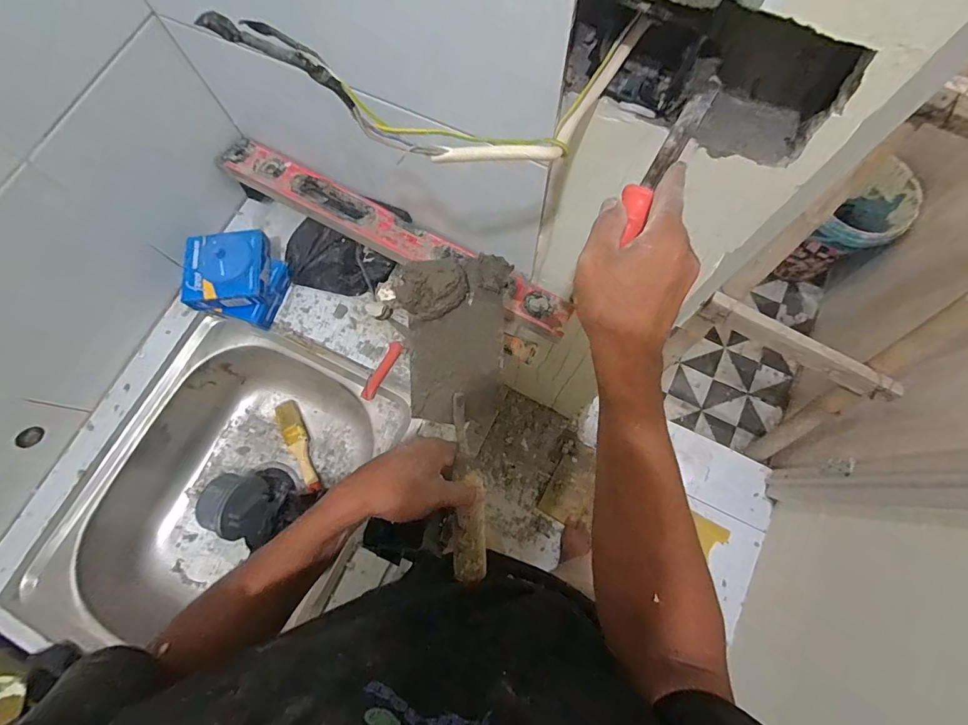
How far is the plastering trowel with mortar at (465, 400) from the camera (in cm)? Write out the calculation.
Opposite edges: (486, 255), (458, 580)
Real span across the line of sight ≈ 33.2 cm
Span in the image = √((486 − 458)² + (580 − 255)²) = 326 px
Focal length ≈ 450 px
Depth = focal length × real span / span in the image = 450 × 33.2 / 326 = 45.8 cm
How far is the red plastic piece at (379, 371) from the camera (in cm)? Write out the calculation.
Opposite edges: (399, 341), (364, 400)
Real span across the line of sight ≈ 10.2 cm
Span in the image = √((399 − 364)² + (400 − 341)²) = 69 px
Depth = focal length × real span / span in the image = 450 × 10.2 / 69 = 66.5 cm
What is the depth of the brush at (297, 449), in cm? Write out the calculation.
Opposite edges: (283, 401), (315, 491)
Real span across the line of sight ≈ 16.2 cm
Span in the image = √((315 − 283)² + (491 − 401)²) = 96 px
Depth = focal length × real span / span in the image = 450 × 16.2 / 96 = 75.9 cm
